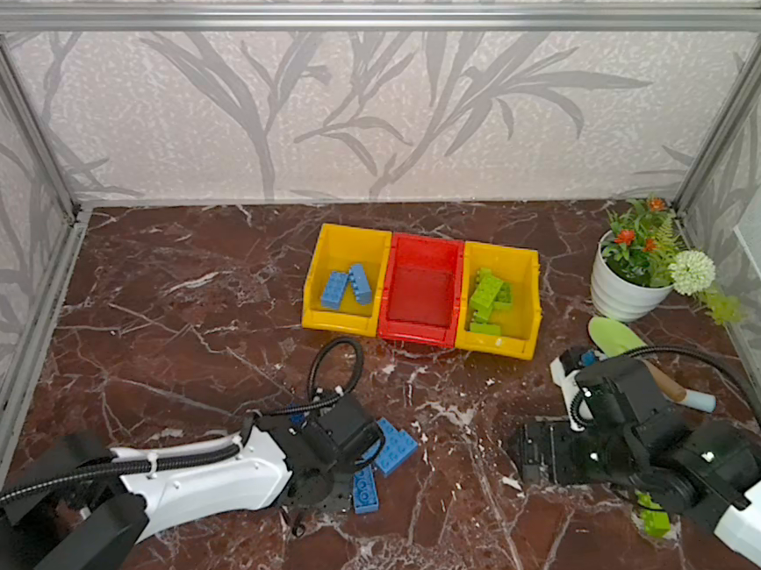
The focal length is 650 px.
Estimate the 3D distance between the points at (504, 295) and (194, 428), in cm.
52.7
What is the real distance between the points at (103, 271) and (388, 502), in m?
0.634
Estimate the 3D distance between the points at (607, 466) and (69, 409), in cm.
75.0
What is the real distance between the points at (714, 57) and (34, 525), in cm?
112.0
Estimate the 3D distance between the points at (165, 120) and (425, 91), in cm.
45.4
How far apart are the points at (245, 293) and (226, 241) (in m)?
0.131
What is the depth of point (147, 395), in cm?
98.2
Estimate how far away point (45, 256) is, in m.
1.204
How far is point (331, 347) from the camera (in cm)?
81.8
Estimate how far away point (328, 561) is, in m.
0.833
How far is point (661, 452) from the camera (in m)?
0.585
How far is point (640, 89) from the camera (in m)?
1.091
